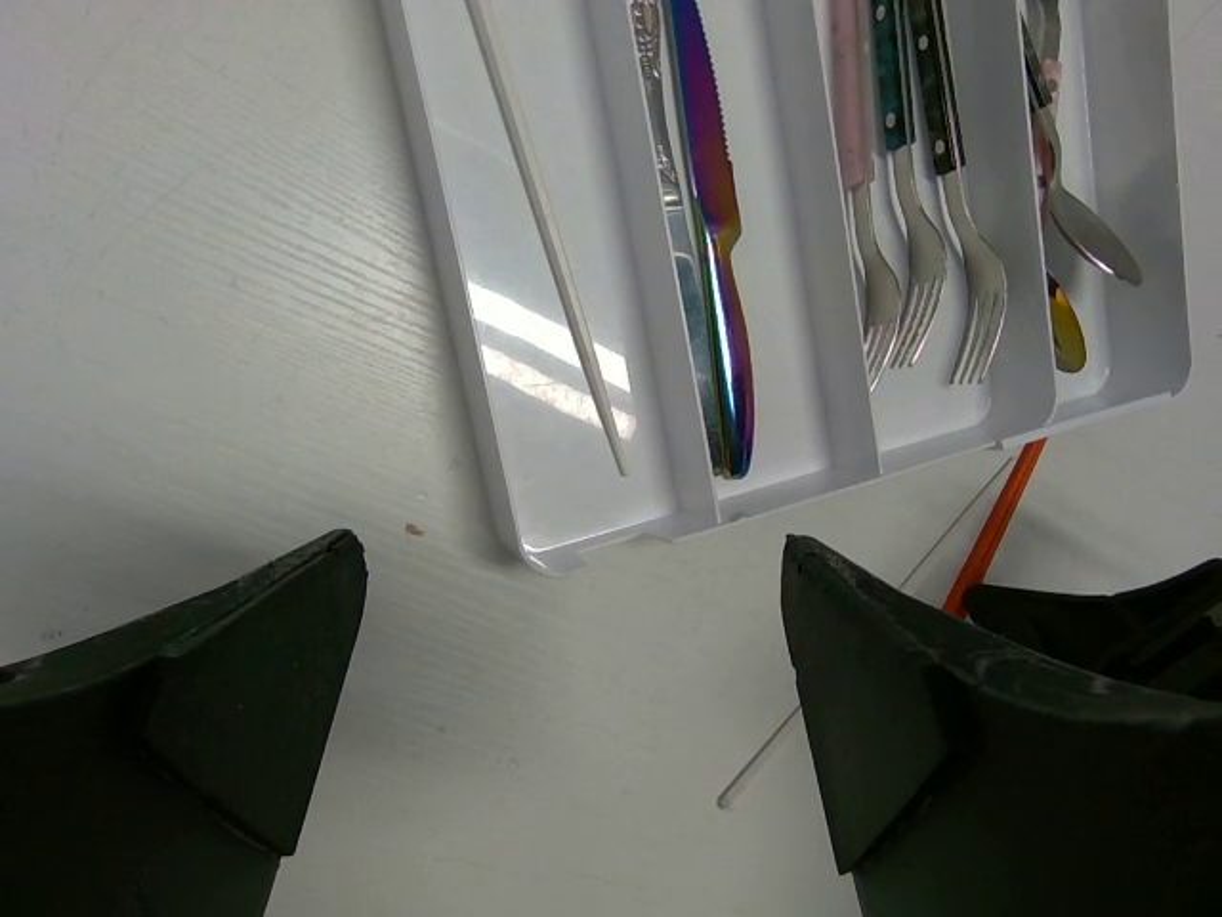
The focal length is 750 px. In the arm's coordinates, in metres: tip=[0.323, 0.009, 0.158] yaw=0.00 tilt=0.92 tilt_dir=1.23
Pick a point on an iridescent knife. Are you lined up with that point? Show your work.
Iridescent knife: at (718, 230)
Spot straight below the gripper: (431, 497)
Error right in the picture ~ 0.116 m
Error up in the picture ~ 0.109 m
Picture right, in the arm's axes = (cos(yaw), sin(yaw)) = (cos(0.00), sin(0.00)) = (1.000, 0.000)
Picture up, in the arm's axes = (-sin(yaw), cos(yaw)) = (0.000, 1.000)
Move = error right * picture right + error up * picture up = 0.116 * (1.000, 0.000) + 0.109 * (0.000, 1.000) = (0.116, 0.109) m
Goal = tip + move = (0.323, 0.009) + (0.116, 0.109) = (0.439, 0.118) m
Length of the move = sqrt(0.116**2 + 0.109**2) = 0.159 m
Lined up (within 0.02 m)? 0.159 >= 0.02, so no
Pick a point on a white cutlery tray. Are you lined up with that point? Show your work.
White cutlery tray: at (829, 438)
Spot straight below the gripper: (431, 497)
Error right in the picture ~ 0.179 m
Error up in the picture ~ 0.023 m
Picture right, in the arm's axes = (cos(yaw), sin(yaw)) = (cos(0.00), sin(0.00)) = (1.000, 0.000)
Picture up, in the arm's axes = (-sin(yaw), cos(yaw)) = (0.000, 1.000)
Move = error right * picture right + error up * picture up = 0.179 * (1.000, 0.000) + 0.023 * (0.000, 1.000) = (0.179, 0.023) m
Goal = tip + move = (0.323, 0.009) + (0.179, 0.023) = (0.502, 0.032) m
Length of the move = sqrt(0.179**2 + 0.023**2) = 0.180 m
Lined up (within 0.02 m)? 0.180 >= 0.02, so no
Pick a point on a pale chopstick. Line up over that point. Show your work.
Pale chopstick: at (579, 325)
Spot straight below the gripper: (431, 497)
Error right in the picture ~ 0.057 m
Error up in the picture ~ 0.067 m
Picture right, in the arm's axes = (cos(yaw), sin(yaw)) = (cos(0.00), sin(0.00)) = (1.000, 0.000)
Picture up, in the arm's axes = (-sin(yaw), cos(yaw)) = (0.000, 1.000)
Move = error right * picture right + error up * picture up = 0.057 * (1.000, 0.000) + 0.067 * (0.000, 1.000) = (0.057, 0.067) m
Goal = tip + move = (0.323, 0.009) + (0.057, 0.067) = (0.380, 0.076) m
Length of the move = sqrt(0.057**2 + 0.067**2) = 0.088 m
Lined up before moving (within 0.02 m)? 0.088 >= 0.02, so no
